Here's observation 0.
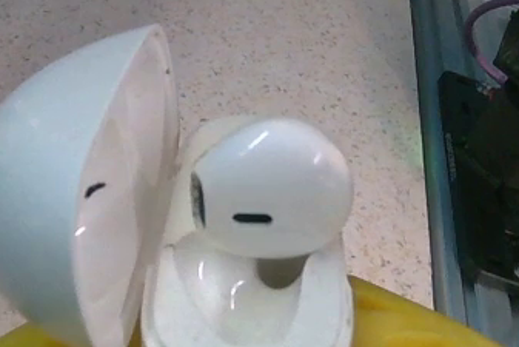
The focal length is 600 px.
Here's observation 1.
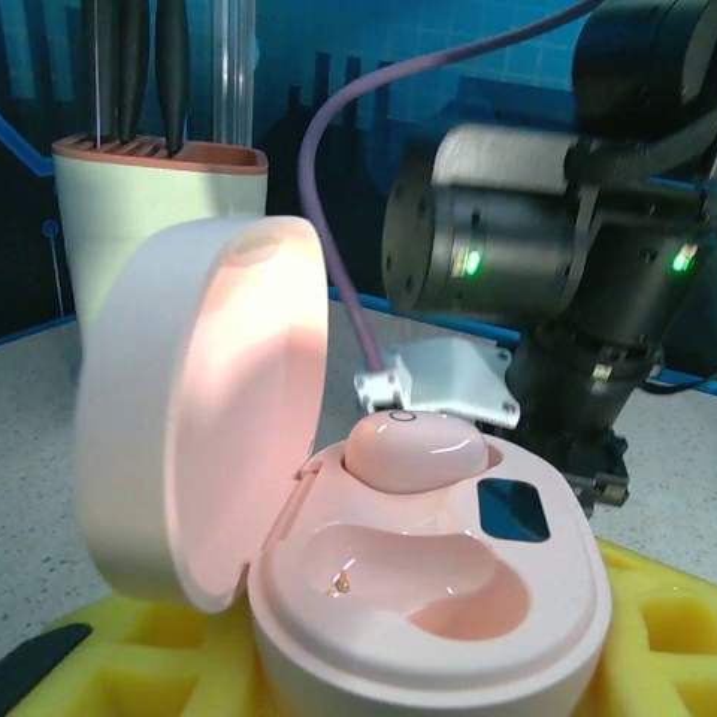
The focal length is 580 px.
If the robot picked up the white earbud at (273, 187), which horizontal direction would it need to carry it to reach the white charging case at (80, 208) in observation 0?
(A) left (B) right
A

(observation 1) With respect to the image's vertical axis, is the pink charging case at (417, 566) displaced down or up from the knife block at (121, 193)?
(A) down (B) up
A

